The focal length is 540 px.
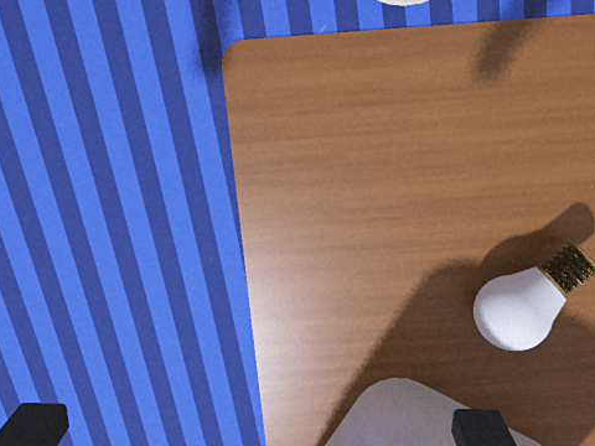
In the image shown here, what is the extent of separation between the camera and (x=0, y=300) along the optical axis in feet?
0.769

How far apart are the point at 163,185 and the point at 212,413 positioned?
11.0cm

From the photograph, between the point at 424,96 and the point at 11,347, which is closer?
the point at 424,96

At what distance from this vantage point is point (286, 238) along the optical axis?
0.735ft

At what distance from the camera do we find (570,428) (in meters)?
0.252

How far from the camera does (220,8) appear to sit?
198 mm

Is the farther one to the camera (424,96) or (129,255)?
(129,255)

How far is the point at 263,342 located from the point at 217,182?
0.075 meters

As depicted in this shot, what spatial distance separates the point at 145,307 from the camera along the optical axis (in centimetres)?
23.5

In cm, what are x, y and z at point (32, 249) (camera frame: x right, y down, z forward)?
(-11.0, 1.1, 22.7)

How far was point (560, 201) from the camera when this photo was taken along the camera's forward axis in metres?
0.218

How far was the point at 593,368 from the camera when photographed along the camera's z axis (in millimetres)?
242

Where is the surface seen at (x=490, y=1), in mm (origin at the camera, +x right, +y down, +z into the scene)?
(71, -82, 196)

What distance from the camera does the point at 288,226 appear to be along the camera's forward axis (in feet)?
0.730

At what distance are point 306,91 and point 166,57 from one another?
0.177 feet

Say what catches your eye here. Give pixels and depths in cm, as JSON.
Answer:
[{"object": "bulb", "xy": [531, 299], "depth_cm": 20.4}]

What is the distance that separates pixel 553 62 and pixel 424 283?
10.1 centimetres
